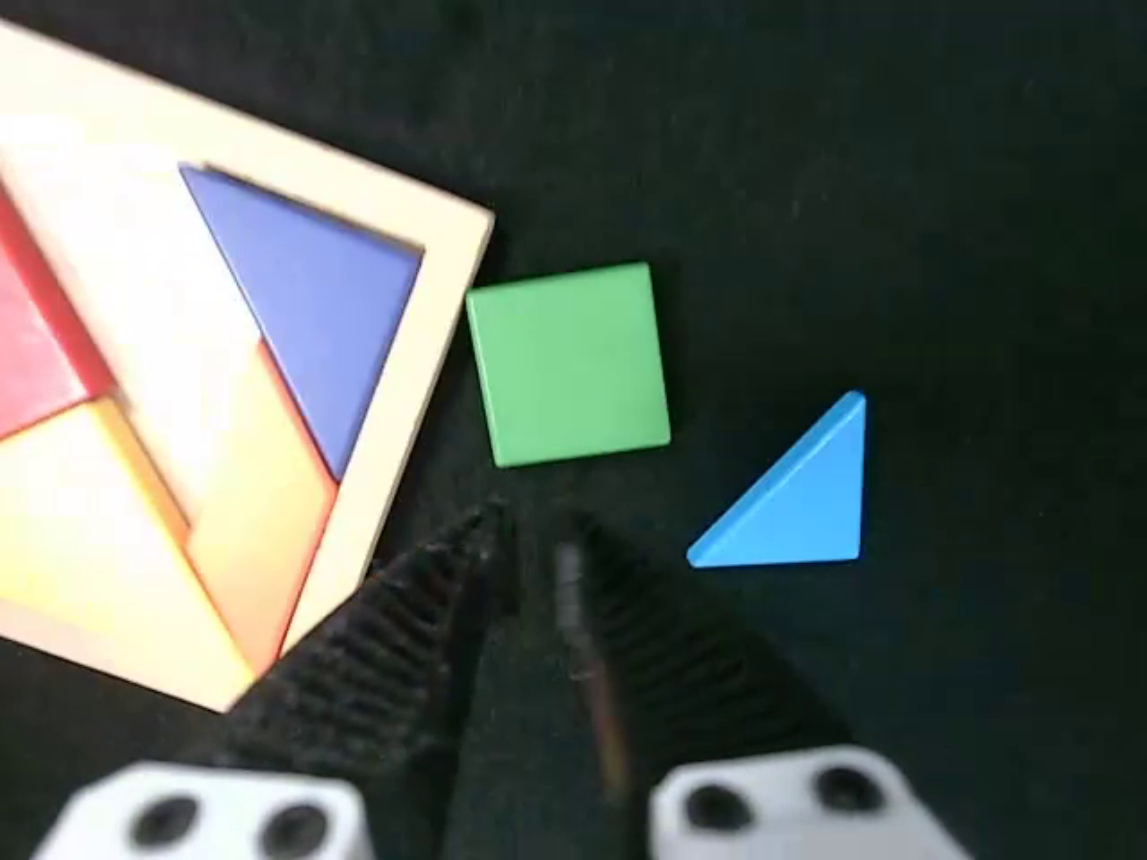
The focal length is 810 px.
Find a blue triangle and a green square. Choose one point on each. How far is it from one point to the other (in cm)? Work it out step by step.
Blue triangle: pixel (789, 493), depth ~ 16.2 cm
Green square: pixel (570, 364), depth ~ 15.5 cm
Difference in the image plane ~ 5.0 cm
Depth difference = 16.2 - 15.5 = 0.7 cm
Total distance = sqrt(difference in the image plane**2 + depth difference**2) = sqrt(5.0**2 + 0.7**2) = 5.0 cm
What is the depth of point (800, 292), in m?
0.161
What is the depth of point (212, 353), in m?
0.163
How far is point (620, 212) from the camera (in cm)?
15.7
